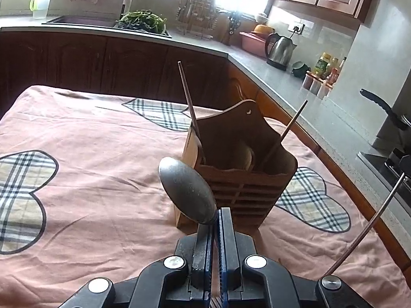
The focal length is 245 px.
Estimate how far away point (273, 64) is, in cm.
153.0
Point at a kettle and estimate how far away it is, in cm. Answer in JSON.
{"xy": [282, 51], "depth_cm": 148.1}
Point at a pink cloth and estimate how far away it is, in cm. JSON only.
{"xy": [86, 139], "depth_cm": 43.2}
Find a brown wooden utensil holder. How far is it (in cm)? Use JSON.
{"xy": [244, 167], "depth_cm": 31.3}
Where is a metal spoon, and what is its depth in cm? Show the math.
Position in the image: (187, 190)
Edge pixels: (164, 158), (210, 221)
Apparent span = sqrt((210 - 164)^2 + (221 - 158)^2) = 78 px
Real span ≈ 3.7 cm
Distance = focal length * real span / apparent span = 245 * 3.7 / 78 = 11.6 cm
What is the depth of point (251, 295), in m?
0.067
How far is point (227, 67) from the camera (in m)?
1.381
